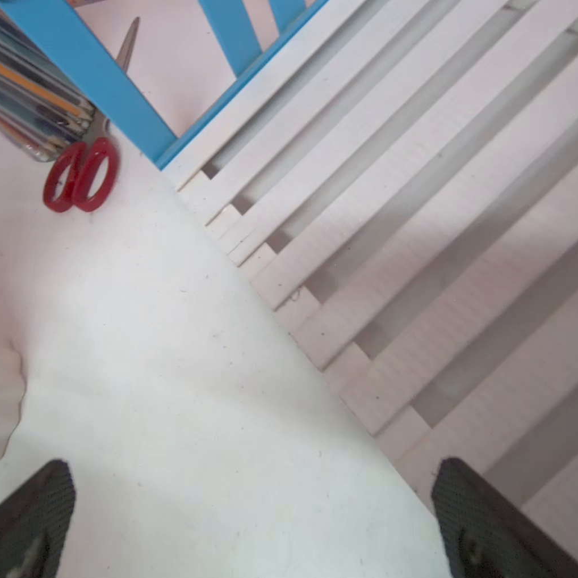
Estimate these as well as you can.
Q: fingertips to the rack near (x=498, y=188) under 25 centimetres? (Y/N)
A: Y
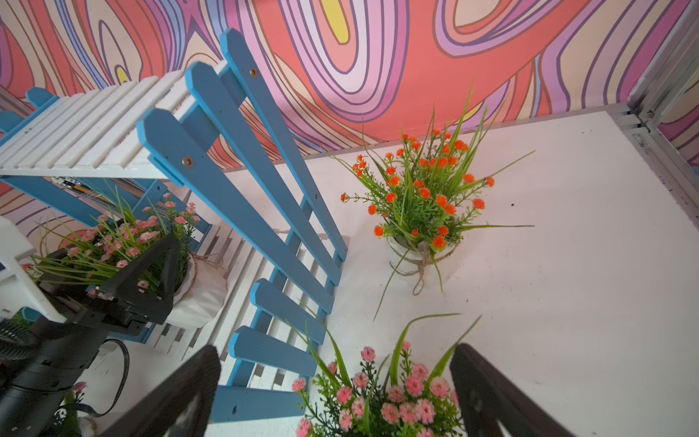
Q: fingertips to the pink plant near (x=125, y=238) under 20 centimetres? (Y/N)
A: N
